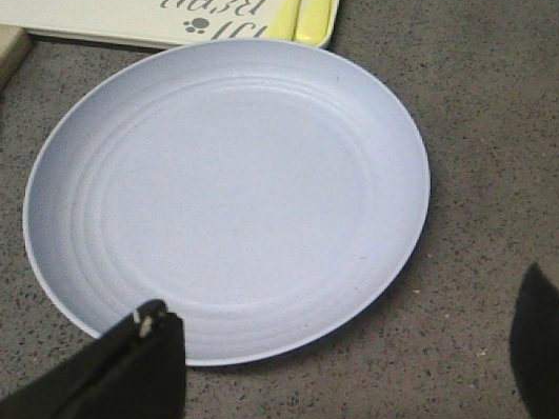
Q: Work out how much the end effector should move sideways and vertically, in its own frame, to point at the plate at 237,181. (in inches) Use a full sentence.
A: The alignment correction needed for the plate at 237,181 in the gripper's frame is 2.6 inches to the left and 1.5 inches down.
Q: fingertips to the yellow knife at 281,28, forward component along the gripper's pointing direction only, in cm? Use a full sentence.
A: Counting only the direction the gripper points, the yellow knife at 281,28 is ahead of the jaw tips by 32.6 centimeters.
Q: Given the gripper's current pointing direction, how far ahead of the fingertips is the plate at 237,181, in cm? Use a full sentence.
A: Measured along the approach axis, the fingertips are short of the plate at 237,181 by 21.2 centimeters.
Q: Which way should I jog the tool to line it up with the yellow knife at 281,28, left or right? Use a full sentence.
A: The yellow knife at 281,28 lies to the gripper's left.
